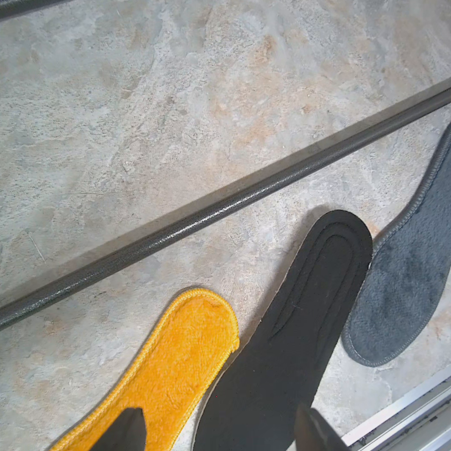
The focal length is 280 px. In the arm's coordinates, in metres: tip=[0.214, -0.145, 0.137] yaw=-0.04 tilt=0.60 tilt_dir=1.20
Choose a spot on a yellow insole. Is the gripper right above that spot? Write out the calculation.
Yellow insole: pixel (178, 364)
Going straight down, the gripper lands at: (186, 344)
Offset right in the image: about -0.005 m
Offset up in the image: about -0.014 m
Image right, in the arm's axes = (cos(yaw), sin(yaw)) = (cos(-0.04), sin(-0.04)) = (0.999, -0.040)
Image up, in the arm's axes = (-sin(yaw), cos(yaw)) = (0.040, 0.999)
Move = offset right * image right + offset up * image up = -0.005 * (0.999, -0.040) + (-0.014) * (0.040, 0.999) = (-0.006, -0.014) m
New position = tip + move = (0.214, -0.145) + (-0.006, -0.014) = (0.208, -0.159) m
Length of the move = sqrt((-0.006)^2 + (-0.014)^2) = 0.015 m
Lined up (within 0.02 m)? 0.015 < 0.02, so yes
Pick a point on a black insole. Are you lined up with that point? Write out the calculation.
Black insole: pixel (287, 343)
Going straight down, the gripper lands at: (186, 344)
Offset right in the image: about 0.082 m
Offset up in the image: about -0.003 m
Image right, in the arm's axes = (cos(yaw), sin(yaw)) = (cos(-0.04), sin(-0.04)) = (0.999, -0.040)
Image up, in the arm's axes = (-sin(yaw), cos(yaw)) = (0.040, 0.999)
Move = offset right * image right + offset up * image up = 0.082 * (0.999, -0.040) + (-0.003) * (0.040, 0.999) = (0.082, -0.006) m
New position = tip + move = (0.214, -0.145) + (0.082, -0.006) = (0.296, -0.151) m
Length of the move = sqrt(0.082^2 + (-0.006)^2) = 0.082 m
Lined up (within 0.02 m)? 0.082 >= 0.02, so no
